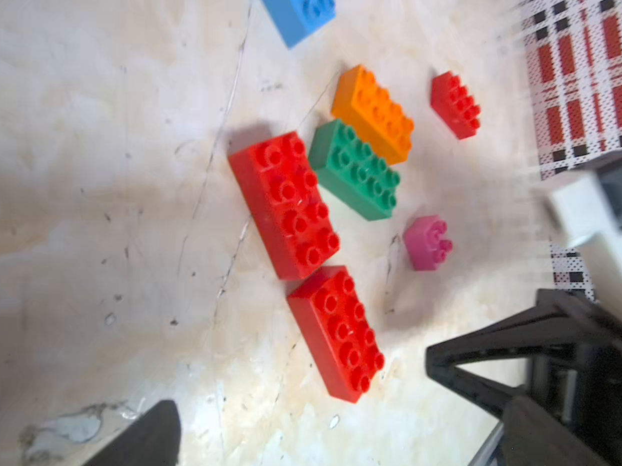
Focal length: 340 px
(1) Quick one: fingertip distance to the pink square brick located at (428, 243)? Use m.
Solution: about 0.179 m
